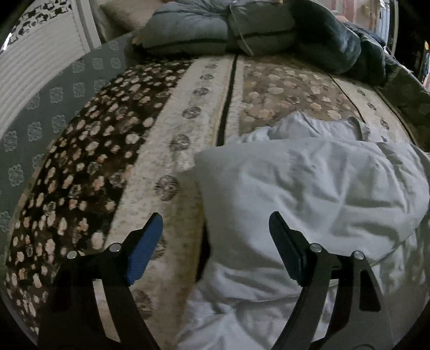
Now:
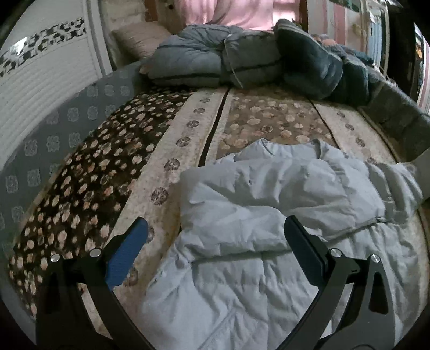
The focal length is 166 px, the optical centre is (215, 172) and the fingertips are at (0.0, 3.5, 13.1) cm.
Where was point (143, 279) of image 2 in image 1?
[162, 311]
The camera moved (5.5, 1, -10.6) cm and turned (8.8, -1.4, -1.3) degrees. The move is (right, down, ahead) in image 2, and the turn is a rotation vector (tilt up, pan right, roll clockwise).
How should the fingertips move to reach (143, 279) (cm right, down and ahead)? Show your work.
In image 1: (162, 311)
Lens distortion: too large to triangulate
Depth ≈ 23.7 cm
Right of the camera ≈ -13.1 cm
Down from the camera ≈ 19.6 cm
From the fingertips = (right, down, depth) − fingertips = (-13.1, 19.6, 23.7) − (0.0, 3.5, 13.1) = (-13.1, 16.1, 10.6) cm
Between the fingers? no
